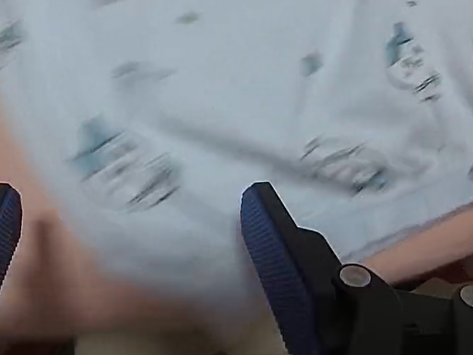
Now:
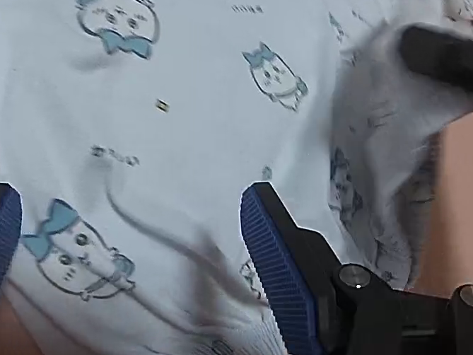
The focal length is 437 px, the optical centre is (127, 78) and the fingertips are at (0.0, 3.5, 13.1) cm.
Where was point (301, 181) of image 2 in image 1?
[355, 65]
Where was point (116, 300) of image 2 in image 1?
[161, 206]
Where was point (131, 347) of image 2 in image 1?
[183, 252]
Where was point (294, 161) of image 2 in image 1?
[344, 45]
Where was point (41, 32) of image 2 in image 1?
out of view
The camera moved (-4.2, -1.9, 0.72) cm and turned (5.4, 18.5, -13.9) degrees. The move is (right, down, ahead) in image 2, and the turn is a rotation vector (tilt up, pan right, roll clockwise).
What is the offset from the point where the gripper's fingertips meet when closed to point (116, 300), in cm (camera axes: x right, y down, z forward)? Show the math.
Same point in image 1: (161, 206)
Lens distortion: noticeable, but triangulation still works here
Without the rotation = (161, 206) rotated by (-5.4, -18.5, 13.9) degrees = (-23, 245)
Disparity in x = -23 - 116 = -139 px
Pixels from centre = -23 - 127 = -150 px
Depth = (focal length * move right - pixels from centre * move ahead) / disparity = (437 * (-4.2) - (-150) * 0.72) / (-139) = (-1835.4 - (-108)) / (-139) = -1727.4 / (-139) = 12.4 cm
Right of the camera: about -0.3 cm
Down from the camera: about 6.9 cm
Offset = (right, down, depth) - fingertips = (-0.3, 6.9, 12.4) - (0.0, 3.5, 13.1) = (-0.3, 3.4, -0.7) cm
Between the fingers? no
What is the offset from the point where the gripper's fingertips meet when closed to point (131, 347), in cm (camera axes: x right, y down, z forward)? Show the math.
Same point in image 1: (183, 252)
Lens distortion: noticeable, but triangulation still works here
Without the rotation = (183, 252) rotated by (-5.4, -18.5, 13.9) degrees = (-11, 299)
Disparity in x = -11 - 131 = -142 px
Pixels from centre = -11 - 127 = -138 px
Depth = (focal length * move right - pixels from centre * move ahead) / disparity = (437 * (-4.2) - (-138) * 0.72) / (-142) = (-1835.4 - (-99.36)) / (-142) = -1736.04 / (-142) = 12.2 cm
Right of the camera: about 0.1 cm
Down from the camera: about 8.7 cm
Offset = (right, down, depth) - fingertips = (0.1, 8.7, 12.2) - (0.0, 3.5, 13.1) = (0.1, 5.2, -0.9) cm
Between the fingers? no
